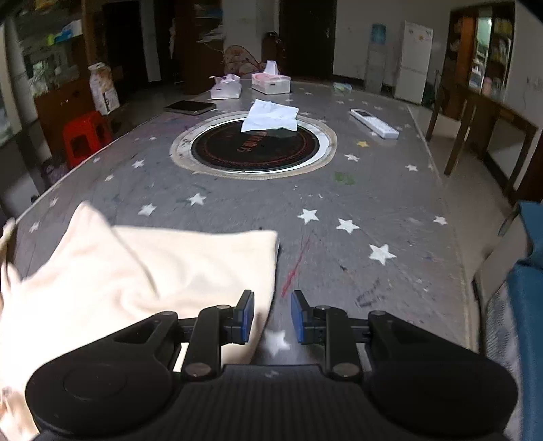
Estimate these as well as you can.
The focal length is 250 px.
Could you work out the distance between the spot at 75,155 and the spot at 442,137? [m] No need to be exact.

3.7

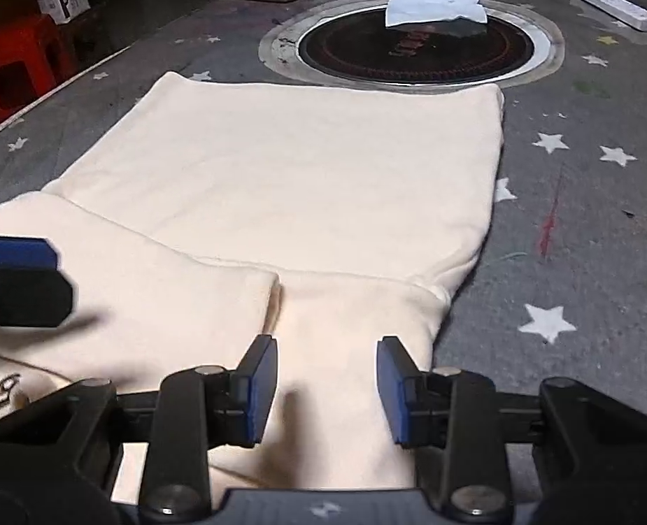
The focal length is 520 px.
Could you work out the distance between the spot at 359,426 and the spot at 545,110? [m] No need to be exact.

0.3

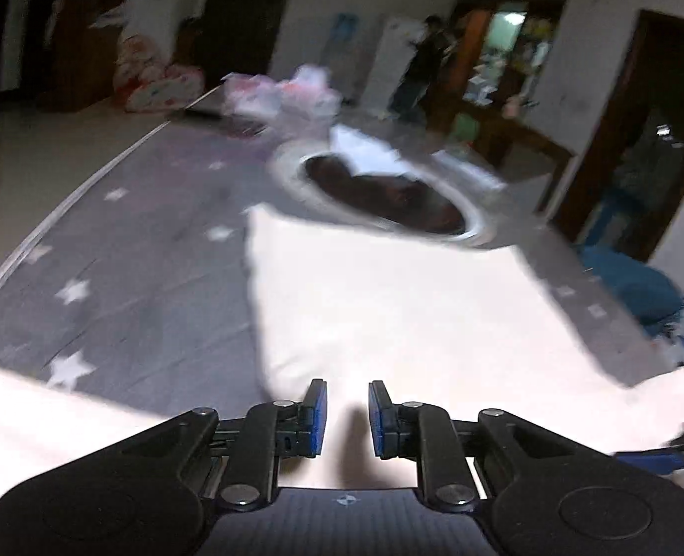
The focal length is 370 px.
Could you work out the distance between the spot at 336,143 and the spot at 260,261? [m] No need to be exact.

0.4

